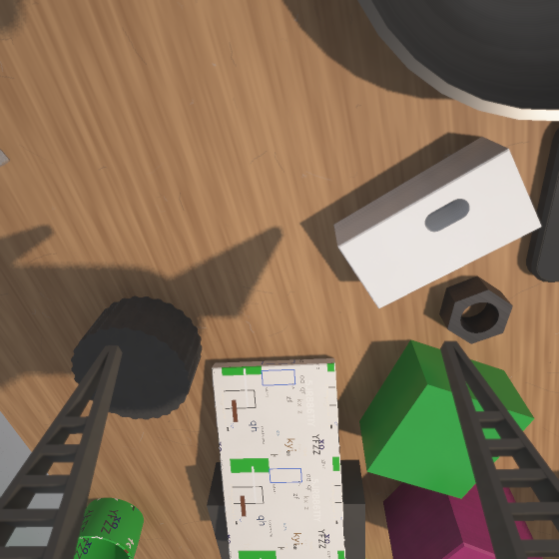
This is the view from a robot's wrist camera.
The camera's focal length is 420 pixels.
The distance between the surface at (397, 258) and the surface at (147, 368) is 0.124 m.
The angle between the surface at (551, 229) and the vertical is 88°.
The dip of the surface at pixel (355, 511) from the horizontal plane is 0°.
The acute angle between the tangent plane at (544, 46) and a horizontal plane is 37°.
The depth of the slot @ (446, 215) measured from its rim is 0.016 m.
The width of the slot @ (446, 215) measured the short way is 0.008 m.
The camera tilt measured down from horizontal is 62°.
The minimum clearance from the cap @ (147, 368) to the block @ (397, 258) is 0.088 m.
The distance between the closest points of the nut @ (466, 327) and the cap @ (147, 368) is 0.122 m.
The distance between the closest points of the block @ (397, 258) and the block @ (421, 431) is 0.041 m.
